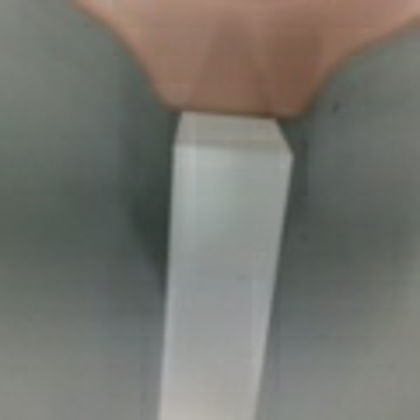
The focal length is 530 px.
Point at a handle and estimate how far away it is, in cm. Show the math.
Location: (225, 271)
Edges: (170, 265), (275, 271)
Span in pixels = √((275 − 170)² + (271 − 265)²) = 105 px
Real span ≈ 1.8 cm
Distance = focal length × real span / span in pixels = 530 × 1.8 / 105 = 9.1 cm
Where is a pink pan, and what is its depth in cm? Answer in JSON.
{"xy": [236, 54], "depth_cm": 10.1}
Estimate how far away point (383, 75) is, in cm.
12.2
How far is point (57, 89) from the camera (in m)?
0.121
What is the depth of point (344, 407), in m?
0.158
